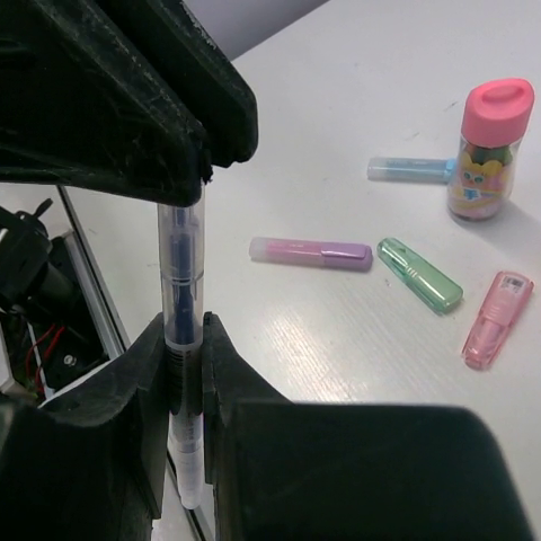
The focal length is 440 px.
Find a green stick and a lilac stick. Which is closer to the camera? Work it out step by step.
Green stick: pixel (420, 274), depth: about 37.8 cm
Lilac stick: pixel (310, 253), depth: about 42.5 cm
Compare the depths: 37.8 < 42.5
Answer: green stick
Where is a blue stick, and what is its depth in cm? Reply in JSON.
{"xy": [409, 169], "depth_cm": 44.0}
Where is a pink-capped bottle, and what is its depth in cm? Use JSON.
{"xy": [486, 147], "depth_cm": 32.9}
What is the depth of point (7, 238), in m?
0.39
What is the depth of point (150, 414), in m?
0.09
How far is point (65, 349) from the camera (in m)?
0.47
